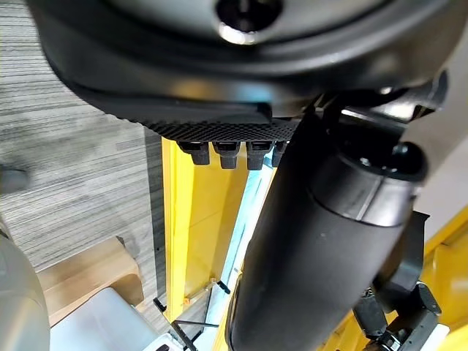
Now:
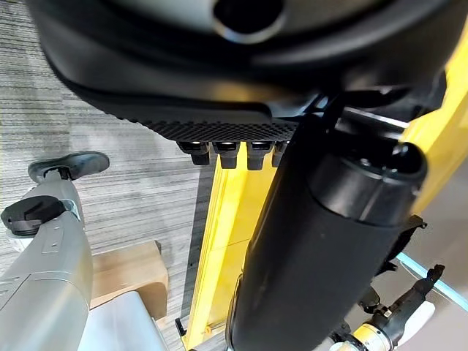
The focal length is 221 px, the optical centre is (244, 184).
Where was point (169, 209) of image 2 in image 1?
[123, 204]
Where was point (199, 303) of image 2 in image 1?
[173, 280]
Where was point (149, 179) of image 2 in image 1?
[95, 180]
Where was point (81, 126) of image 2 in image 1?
[6, 141]
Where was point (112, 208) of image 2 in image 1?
[63, 216]
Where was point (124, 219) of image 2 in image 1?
[78, 224]
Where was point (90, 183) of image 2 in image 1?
[31, 197]
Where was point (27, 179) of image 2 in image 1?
out of view
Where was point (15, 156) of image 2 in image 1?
out of view
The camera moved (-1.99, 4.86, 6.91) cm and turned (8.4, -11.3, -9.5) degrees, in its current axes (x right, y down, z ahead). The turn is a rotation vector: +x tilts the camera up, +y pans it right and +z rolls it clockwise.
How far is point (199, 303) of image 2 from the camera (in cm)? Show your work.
Match in image 1: (173, 280)
Lens distortion: small
Without the rotation = (173, 280) rotated by (-8.4, 11.3, 9.5) degrees = (198, 305)
Parallax in y = 305 − 303 = 2 px, too small to triangulate
Depth ≈ 100.1 cm
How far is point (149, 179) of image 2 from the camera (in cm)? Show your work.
Match in image 1: (95, 180)
Lens distortion: small
Without the rotation = (95, 180) rotated by (-8.4, 11.3, 9.5) degrees = (151, 192)
Parallax in y = 192 − 179 = 13 px
Pixels from centre = 192 − 184 = 8 px
Depth = (focal length × move down − pixels from centre × move ahead) ÷ parallax = (221 × 4.86 − 8 × 6.91) ÷ 13 = (1074.06 − 55.28) ÷ 13 = 1018.78 ÷ 13 = 78.4 cm
